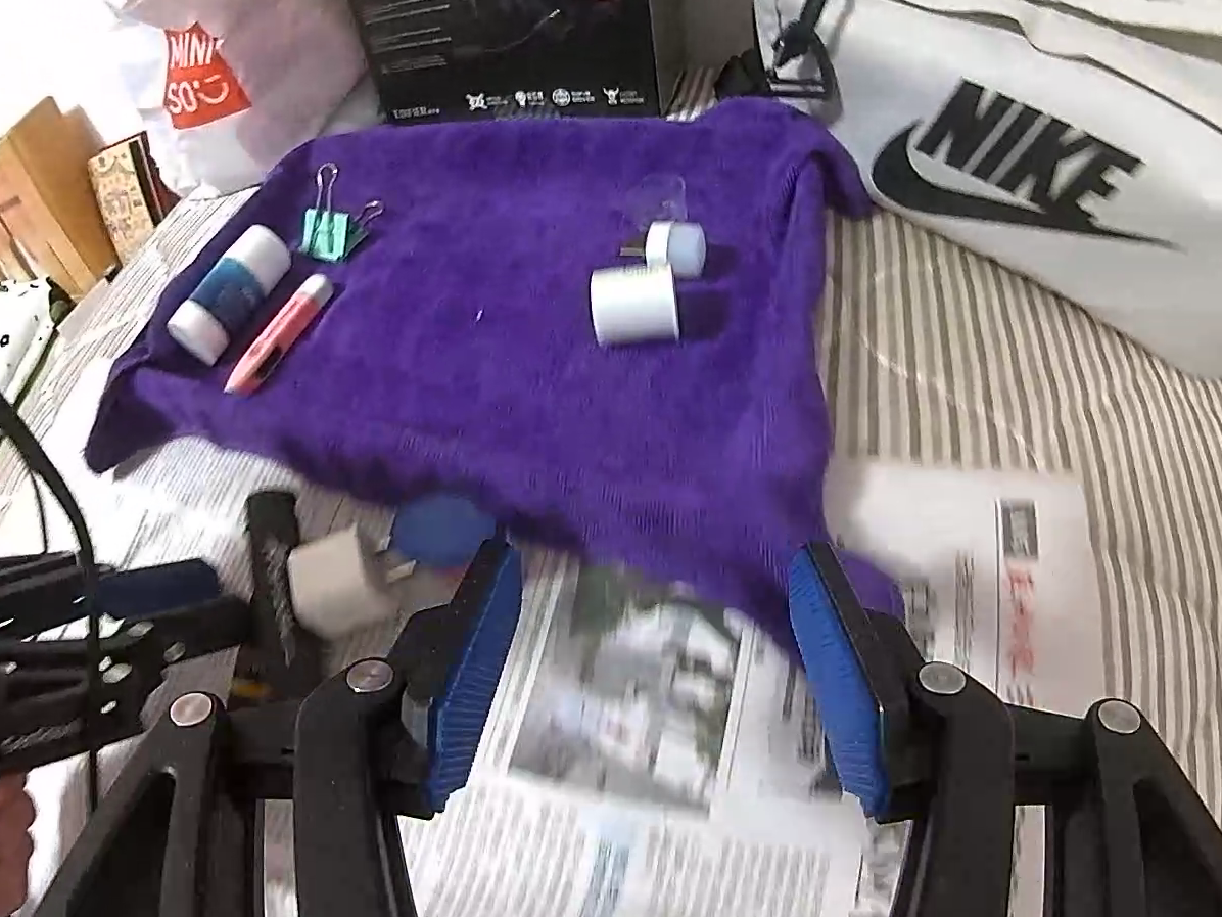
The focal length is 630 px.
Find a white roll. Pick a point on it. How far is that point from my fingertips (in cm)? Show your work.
Where the fingertips would meet: pixel (661, 568), depth ~ 12.9 cm
White roll: pixel (633, 302), depth ~ 23.2 cm
Forward = object depth - fingertip depth = 23.2 - 12.9 = 10.3 cm
Right of the fingertips ~ -0.9 cm
Down from the fingertips ~ -7.1 cm
Total distance = sqrt(forward**2 + right**2 + down**2) = sqrt(10.3**2 + (-0.9)**2 + (-7.1)**2) = 12.5 cm
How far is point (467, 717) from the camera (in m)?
0.079
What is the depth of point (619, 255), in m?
0.269
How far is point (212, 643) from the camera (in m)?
0.156
